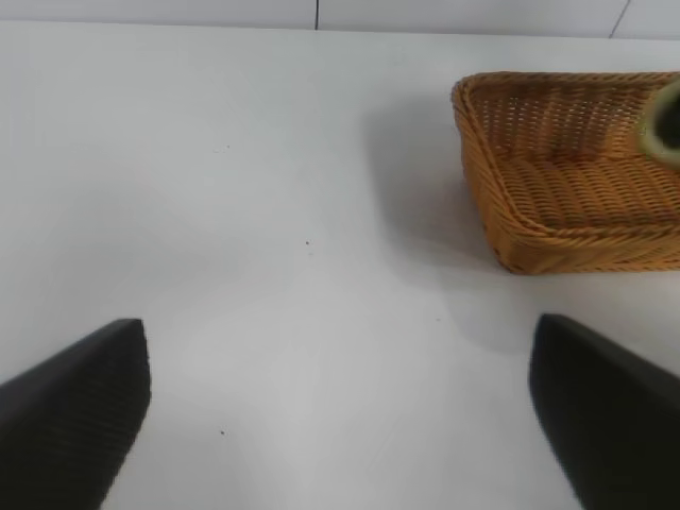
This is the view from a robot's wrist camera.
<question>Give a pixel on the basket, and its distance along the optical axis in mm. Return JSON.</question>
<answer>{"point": [553, 203], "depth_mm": 500}</answer>
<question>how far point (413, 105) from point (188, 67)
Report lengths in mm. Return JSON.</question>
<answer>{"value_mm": 252}</answer>
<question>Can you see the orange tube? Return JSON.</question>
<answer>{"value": false}</answer>
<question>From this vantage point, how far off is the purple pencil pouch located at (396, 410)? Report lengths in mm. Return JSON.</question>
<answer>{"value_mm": null}</answer>
